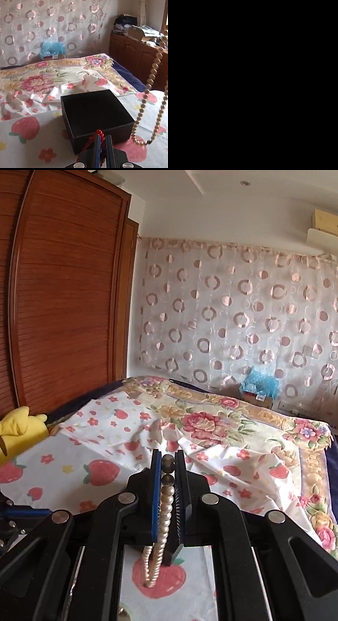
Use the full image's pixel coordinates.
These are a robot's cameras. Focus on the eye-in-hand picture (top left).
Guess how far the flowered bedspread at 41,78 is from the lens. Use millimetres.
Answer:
1138 millimetres.
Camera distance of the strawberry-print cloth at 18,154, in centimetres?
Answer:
23.7 centimetres.
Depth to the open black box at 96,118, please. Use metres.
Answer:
0.337 metres.
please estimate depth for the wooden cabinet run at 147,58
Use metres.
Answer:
1.554 metres.
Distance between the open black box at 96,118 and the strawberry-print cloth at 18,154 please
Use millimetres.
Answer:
207 millimetres.
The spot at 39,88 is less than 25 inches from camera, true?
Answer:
No.
